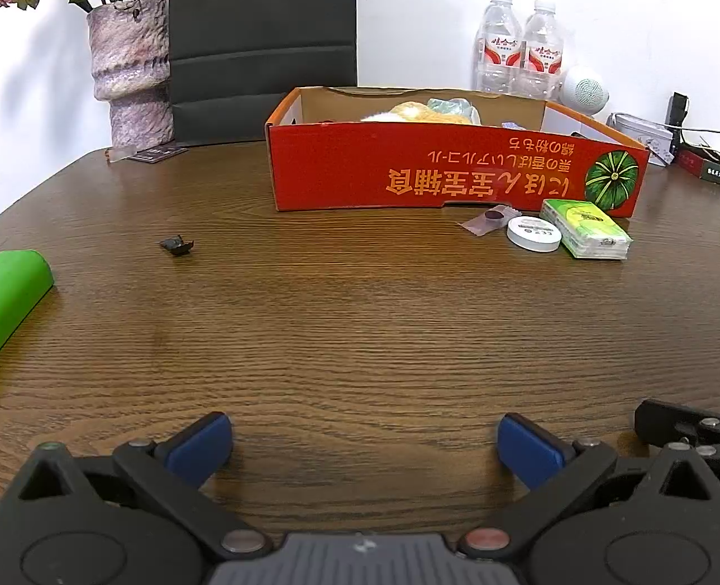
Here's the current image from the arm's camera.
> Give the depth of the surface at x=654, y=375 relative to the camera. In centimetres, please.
approx. 17.0cm
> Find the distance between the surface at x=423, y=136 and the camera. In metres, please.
approx. 0.281m
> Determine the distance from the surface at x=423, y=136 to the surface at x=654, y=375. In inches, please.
approx. 8.5in
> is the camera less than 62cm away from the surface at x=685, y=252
yes
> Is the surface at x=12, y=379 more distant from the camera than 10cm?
yes
